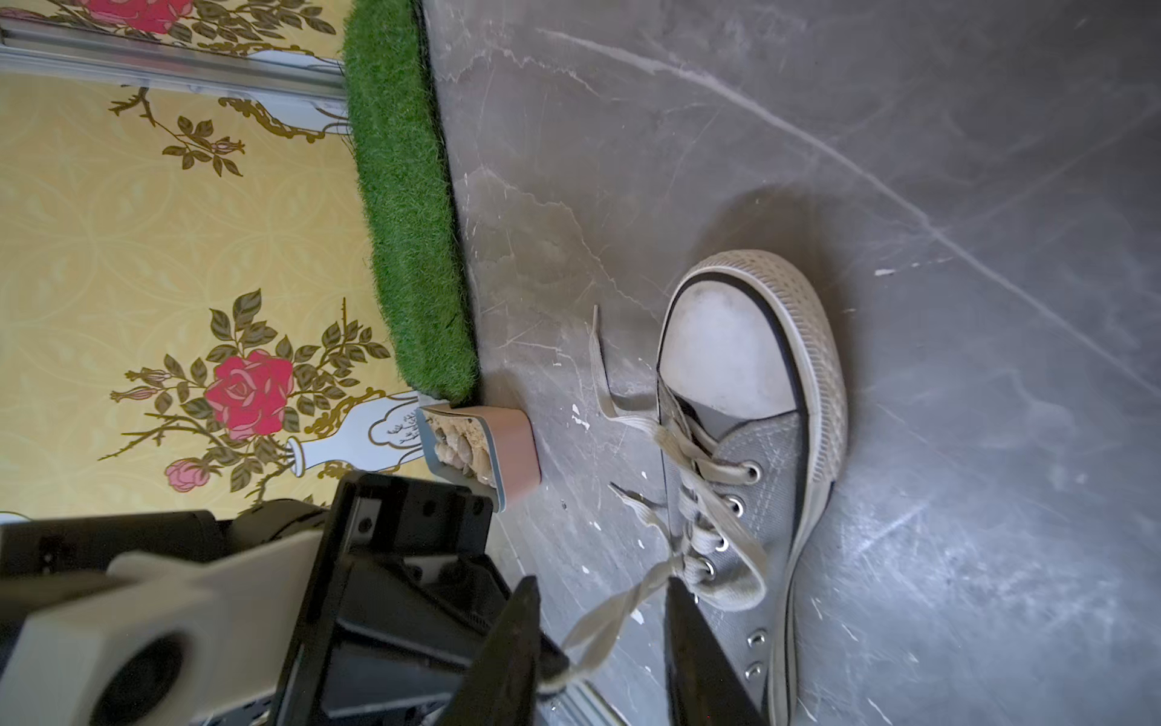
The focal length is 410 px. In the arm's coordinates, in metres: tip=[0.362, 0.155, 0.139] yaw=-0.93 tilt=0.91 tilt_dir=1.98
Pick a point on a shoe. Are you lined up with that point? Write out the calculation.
Shoe: pixel (764, 451)
Going straight down, the gripper lands at: (805, 459)
Error right in the picture ≈ -0.012 m
Error up in the picture ≈ 0.001 m
Picture right, in the arm's axes = (cos(yaw), sin(yaw)) = (cos(-0.93), sin(-0.93)) = (0.598, -0.802)
Picture up, in the arm's axes = (-sin(yaw), cos(yaw)) = (0.802, 0.598)
Move = error right × picture right + error up × picture up = -0.012 × (0.598, -0.802) + 0.001 × (0.802, 0.598) = (-0.006, 0.010) m
Goal = tip + move = (0.362, 0.155) + (-0.006, 0.010) = (0.356, 0.165) m
Distance to move = √((-0.006)² + 0.010²) = 0.012 m
Lined up (within 0.02 m)? 0.012 < 0.02, so yes
